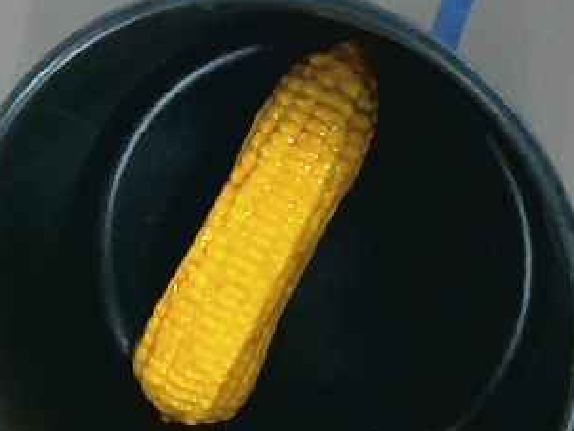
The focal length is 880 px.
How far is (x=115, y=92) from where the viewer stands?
28.5 centimetres

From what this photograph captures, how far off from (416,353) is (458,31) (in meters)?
0.110

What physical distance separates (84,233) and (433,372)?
131mm

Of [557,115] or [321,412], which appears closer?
[557,115]

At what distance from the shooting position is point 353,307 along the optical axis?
0.311m

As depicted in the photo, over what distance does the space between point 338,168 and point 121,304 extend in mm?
104

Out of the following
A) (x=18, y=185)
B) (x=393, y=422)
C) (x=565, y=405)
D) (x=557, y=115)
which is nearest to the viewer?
(x=565, y=405)

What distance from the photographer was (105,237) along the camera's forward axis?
12.71 inches

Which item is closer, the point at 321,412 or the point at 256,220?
the point at 256,220

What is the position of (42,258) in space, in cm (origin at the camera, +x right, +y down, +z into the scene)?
(-8.2, 1.4, 29.3)

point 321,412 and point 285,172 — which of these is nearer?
point 285,172

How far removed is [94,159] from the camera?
1.002ft

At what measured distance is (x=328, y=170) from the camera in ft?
0.894

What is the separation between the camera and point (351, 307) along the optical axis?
12.23 inches

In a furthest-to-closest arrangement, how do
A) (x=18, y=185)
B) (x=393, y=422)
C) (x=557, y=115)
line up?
(x=393, y=422) → (x=557, y=115) → (x=18, y=185)

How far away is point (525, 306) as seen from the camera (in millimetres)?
298

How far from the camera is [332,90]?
272 millimetres

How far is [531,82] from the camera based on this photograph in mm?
291

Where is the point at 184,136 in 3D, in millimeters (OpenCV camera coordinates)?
(-37, -28, 313)

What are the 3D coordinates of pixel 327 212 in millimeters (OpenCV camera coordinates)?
(12, -1, 279)

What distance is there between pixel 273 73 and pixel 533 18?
0.087m
